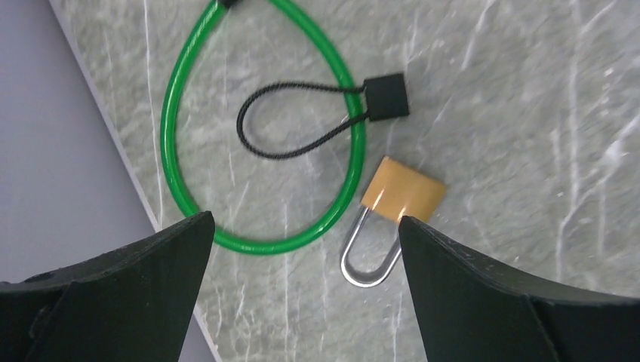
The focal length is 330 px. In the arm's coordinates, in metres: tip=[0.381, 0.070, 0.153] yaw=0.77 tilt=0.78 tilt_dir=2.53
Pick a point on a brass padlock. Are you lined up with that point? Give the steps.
Brass padlock: at (403, 194)
Going straight down, the gripper lands at: (340, 185)
Offset right in the image: about 0.052 m
Offset up in the image: about -0.004 m
Image right, in the arm's axes = (cos(yaw), sin(yaw)) = (cos(0.77), sin(0.77)) = (0.718, 0.696)
Image up, in the arm's axes = (-sin(yaw), cos(yaw)) = (-0.696, 0.718)
Move = offset right * image right + offset up * image up = 0.052 * (0.718, 0.696) + (-0.004) * (-0.696, 0.718) = (0.040, 0.033) m
Target = tip + move = (0.381, 0.070) + (0.040, 0.033) = (0.421, 0.103) m
Length of the move = sqrt(0.040^2 + 0.033^2) = 0.052 m
Lined up (within 0.02 m)? 0.052 >= 0.02, so no
